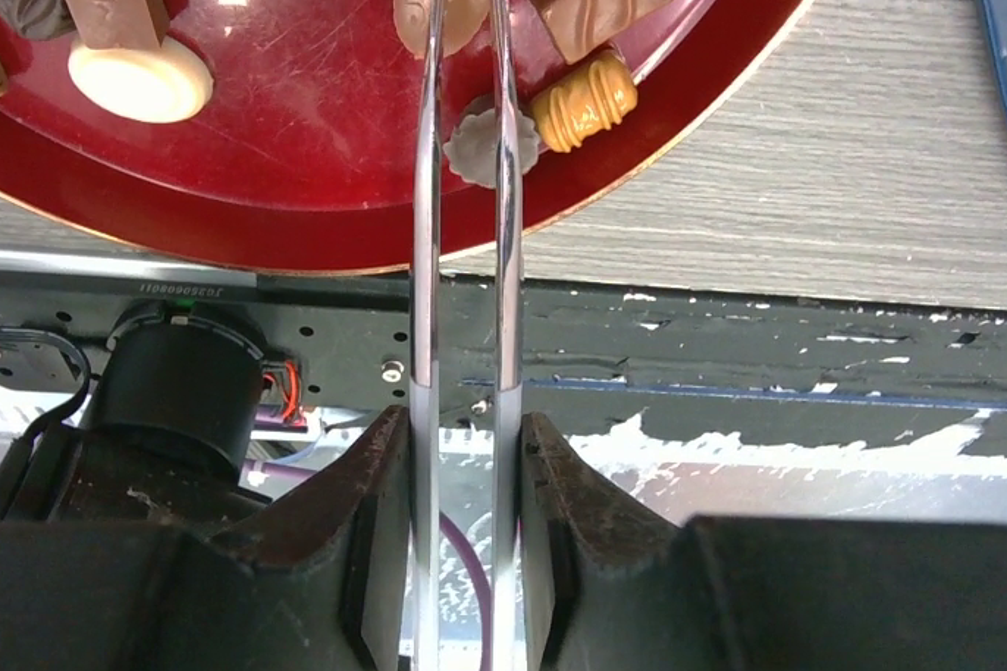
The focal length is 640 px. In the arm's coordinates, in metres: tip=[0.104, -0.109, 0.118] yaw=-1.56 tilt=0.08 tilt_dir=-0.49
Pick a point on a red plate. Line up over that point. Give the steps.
Red plate: pixel (262, 185)
Spot straight below the gripper: (452, 191)
Gap right in the picture: about -0.068 m
Gap up in the picture: about -0.002 m
Picture right, in the arm's axes = (cos(yaw), sin(yaw)) = (cos(-1.56), sin(-1.56)) = (0.011, -1.000)
Picture up, in the arm's axes = (-sin(yaw), cos(yaw)) = (1.000, 0.011)
Move = gap right * picture right + gap up * picture up = -0.068 * (0.011, -1.000) + (-0.002) * (1.000, 0.011) = (-0.003, 0.068) m
Target = tip + move = (0.104, -0.109) + (-0.003, 0.068) = (0.101, -0.041) m
Distance to move = sqrt((-0.003)^2 + 0.068^2) = 0.068 m
Lined up before moving (within 0.02 m)? 0.068 >= 0.02, so no
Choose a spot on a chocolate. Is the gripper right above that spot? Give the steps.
Chocolate: pixel (115, 24)
Spot straight below the gripper: (452, 191)
Gap right in the picture: about -0.088 m
Gap up in the picture: about 0.060 m
Picture right, in the arm's axes = (cos(yaw), sin(yaw)) = (cos(-1.56), sin(-1.56)) = (0.011, -1.000)
Picture up, in the arm's axes = (-sin(yaw), cos(yaw)) = (1.000, 0.011)
Move = gap right * picture right + gap up * picture up = -0.088 * (0.011, -1.000) + 0.060 * (1.000, 0.011) = (0.059, 0.089) m
Target = tip + move = (0.104, -0.109) + (0.059, 0.089) = (0.163, -0.020) m
Distance to move = sqrt(0.059^2 + 0.089^2) = 0.107 m
Lined up (within 0.02 m)? 0.107 >= 0.02, so no
